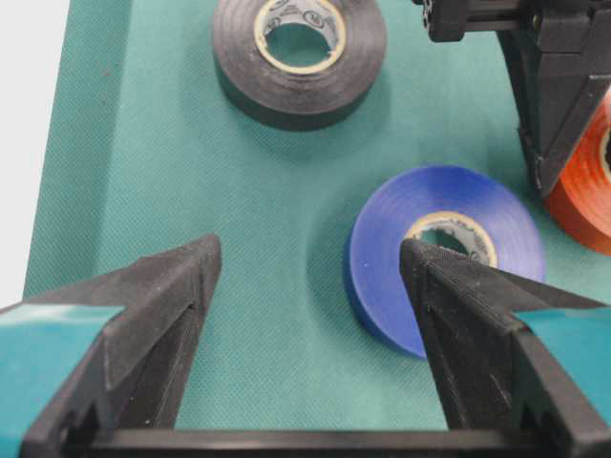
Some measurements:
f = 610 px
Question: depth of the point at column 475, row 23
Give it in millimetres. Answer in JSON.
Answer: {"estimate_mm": 192}

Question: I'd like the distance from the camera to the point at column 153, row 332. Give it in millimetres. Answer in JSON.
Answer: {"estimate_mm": 119}

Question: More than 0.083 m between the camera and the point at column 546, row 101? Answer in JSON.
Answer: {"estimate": true}

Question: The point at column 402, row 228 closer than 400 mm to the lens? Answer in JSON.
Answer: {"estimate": true}

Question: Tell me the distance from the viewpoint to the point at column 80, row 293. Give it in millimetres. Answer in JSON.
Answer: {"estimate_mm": 113}

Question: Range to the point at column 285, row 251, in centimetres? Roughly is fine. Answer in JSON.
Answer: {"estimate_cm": 24}

